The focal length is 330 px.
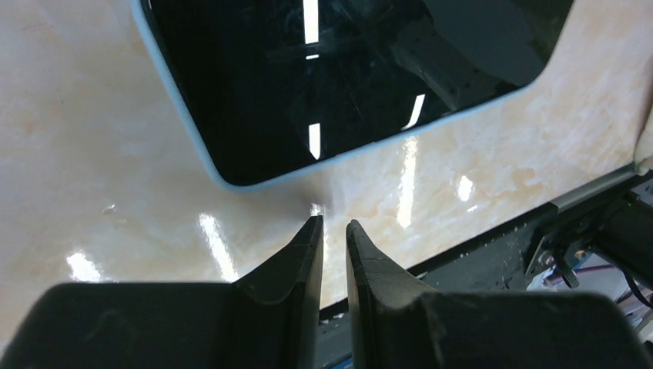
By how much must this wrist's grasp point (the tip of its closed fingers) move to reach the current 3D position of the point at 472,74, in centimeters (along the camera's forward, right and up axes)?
(0.1, 6.4, 6.9)

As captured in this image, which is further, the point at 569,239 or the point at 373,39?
the point at 569,239

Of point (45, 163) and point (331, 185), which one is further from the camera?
point (331, 185)

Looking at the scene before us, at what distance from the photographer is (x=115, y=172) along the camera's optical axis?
0.340 ft

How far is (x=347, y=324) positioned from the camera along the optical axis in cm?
22.0

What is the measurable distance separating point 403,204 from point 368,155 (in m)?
0.05

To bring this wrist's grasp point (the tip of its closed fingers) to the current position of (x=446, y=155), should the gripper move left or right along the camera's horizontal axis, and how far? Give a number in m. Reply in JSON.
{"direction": "right", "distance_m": 0.060}

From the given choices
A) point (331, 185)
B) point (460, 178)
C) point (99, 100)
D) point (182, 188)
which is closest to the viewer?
point (99, 100)

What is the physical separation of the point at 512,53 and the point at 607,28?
0.07m

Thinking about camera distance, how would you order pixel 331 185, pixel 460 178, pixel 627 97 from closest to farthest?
pixel 331 185, pixel 460 178, pixel 627 97

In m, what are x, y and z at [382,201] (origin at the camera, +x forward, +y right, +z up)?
(0.171, 0.026, -0.009)

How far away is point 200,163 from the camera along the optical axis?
0.377 ft

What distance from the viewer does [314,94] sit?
0.12 meters

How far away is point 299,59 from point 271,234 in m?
0.08

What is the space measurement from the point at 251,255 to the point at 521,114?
16.2 centimetres

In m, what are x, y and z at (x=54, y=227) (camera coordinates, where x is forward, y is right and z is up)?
(0.105, -0.088, -0.014)

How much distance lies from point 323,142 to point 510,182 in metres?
0.15

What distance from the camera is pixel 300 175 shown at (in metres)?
0.14

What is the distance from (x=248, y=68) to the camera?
10.4cm

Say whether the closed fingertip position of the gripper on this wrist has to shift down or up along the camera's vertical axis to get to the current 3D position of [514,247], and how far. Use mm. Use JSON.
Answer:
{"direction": "down", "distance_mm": 33}

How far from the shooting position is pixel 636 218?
0.29m

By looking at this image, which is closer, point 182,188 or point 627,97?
point 182,188

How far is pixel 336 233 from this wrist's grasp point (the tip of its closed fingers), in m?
0.02

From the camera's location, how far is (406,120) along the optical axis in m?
0.15

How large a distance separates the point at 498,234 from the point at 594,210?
11.2 cm

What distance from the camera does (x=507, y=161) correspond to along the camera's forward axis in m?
0.20

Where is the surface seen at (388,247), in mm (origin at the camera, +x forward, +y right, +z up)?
(198, 33, -37)
